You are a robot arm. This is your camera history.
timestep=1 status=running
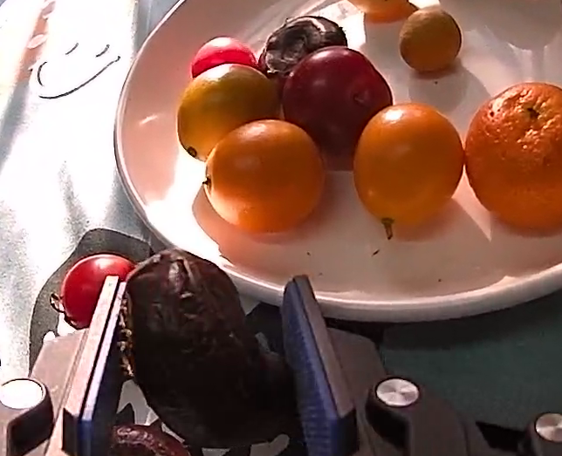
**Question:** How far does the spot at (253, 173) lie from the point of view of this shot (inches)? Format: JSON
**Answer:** {"answer_in": 6.6}

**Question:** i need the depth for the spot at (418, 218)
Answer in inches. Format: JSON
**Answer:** {"answer_in": 6.4}

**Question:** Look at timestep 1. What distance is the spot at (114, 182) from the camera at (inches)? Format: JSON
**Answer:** {"answer_in": 9.8}

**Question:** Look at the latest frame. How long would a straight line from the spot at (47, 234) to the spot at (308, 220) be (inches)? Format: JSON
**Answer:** {"answer_in": 5.3}

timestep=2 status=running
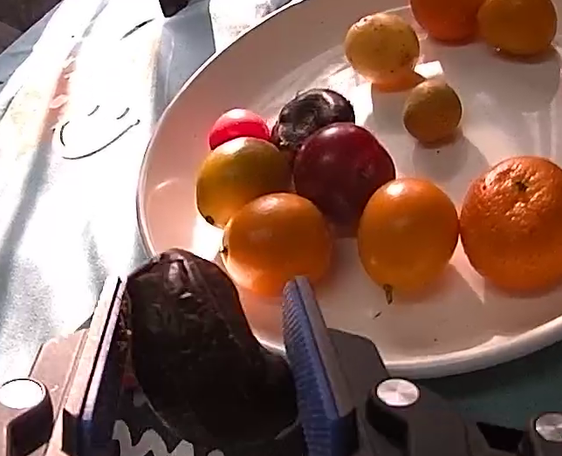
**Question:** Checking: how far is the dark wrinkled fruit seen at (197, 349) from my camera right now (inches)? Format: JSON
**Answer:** {"answer_in": 3.6}

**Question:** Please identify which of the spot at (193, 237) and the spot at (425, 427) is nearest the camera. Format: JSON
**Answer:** {"answer": "spot at (425, 427)"}

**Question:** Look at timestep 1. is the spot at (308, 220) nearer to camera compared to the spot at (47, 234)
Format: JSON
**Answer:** {"answer": true}

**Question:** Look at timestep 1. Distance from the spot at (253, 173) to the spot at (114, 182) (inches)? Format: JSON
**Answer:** {"answer_in": 4.2}

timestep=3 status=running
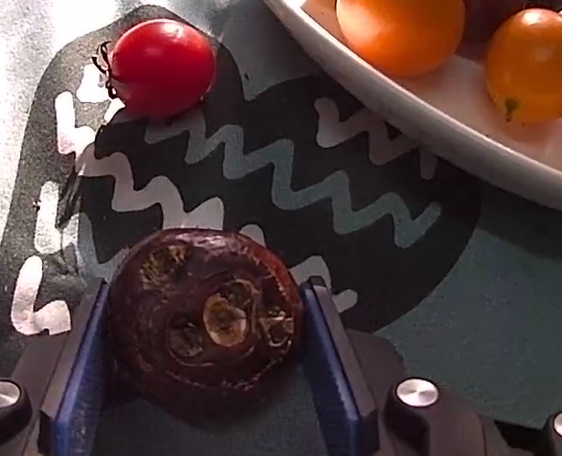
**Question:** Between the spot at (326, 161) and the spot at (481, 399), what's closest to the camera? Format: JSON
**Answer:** {"answer": "spot at (481, 399)"}

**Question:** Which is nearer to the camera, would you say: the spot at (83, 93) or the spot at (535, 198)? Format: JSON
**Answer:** {"answer": "spot at (535, 198)"}

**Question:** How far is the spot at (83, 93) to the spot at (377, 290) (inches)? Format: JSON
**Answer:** {"answer_in": 4.4}

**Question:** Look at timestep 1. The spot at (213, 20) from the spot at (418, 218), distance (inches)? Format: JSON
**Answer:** {"answer_in": 6.7}

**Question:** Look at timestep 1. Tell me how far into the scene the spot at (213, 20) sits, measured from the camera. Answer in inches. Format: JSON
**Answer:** {"answer_in": 10.6}

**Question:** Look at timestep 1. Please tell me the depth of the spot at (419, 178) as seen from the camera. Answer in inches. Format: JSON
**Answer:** {"answer_in": 6.1}

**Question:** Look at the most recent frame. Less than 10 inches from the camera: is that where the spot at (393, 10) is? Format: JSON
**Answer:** {"answer": true}

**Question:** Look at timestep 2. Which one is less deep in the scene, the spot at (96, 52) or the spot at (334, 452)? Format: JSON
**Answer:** {"answer": "spot at (334, 452)"}

